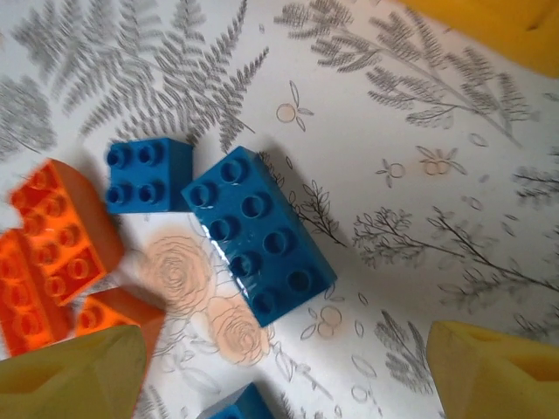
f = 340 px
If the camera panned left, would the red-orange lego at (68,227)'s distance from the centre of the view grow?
no
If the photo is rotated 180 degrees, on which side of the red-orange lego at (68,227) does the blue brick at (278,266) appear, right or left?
left
